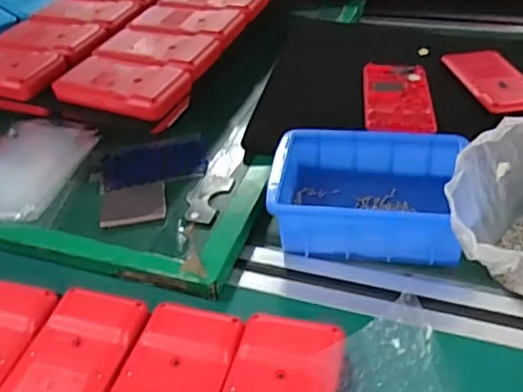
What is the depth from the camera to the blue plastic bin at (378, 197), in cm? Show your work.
Edge pixels: (265, 192), (448, 202)
Physical span across the line of sight ≈ 14.3 cm
Span in the image = √((448 - 265)² + (202 - 192)²) = 183 px
Focal length ≈ 590 px
Depth = focal length · physical span / span in the image = 590 · 14.3 / 183 = 46.1 cm
